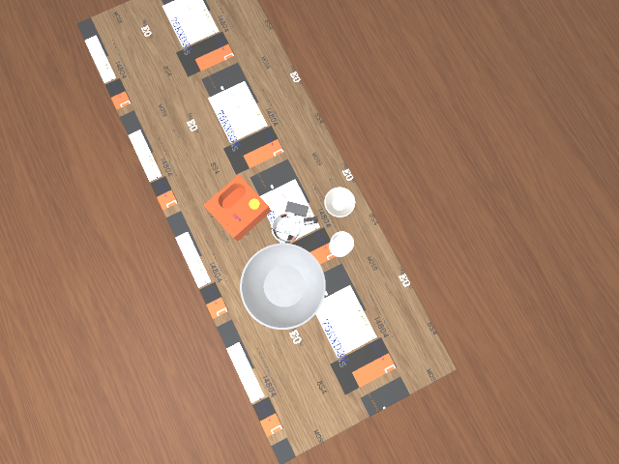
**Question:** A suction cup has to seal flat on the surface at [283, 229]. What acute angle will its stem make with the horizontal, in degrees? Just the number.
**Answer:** 90

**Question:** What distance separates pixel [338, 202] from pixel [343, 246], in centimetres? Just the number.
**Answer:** 12.5

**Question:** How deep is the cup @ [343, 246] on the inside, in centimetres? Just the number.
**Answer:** 7.8

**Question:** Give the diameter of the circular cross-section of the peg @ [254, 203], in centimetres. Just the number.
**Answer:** 2.8

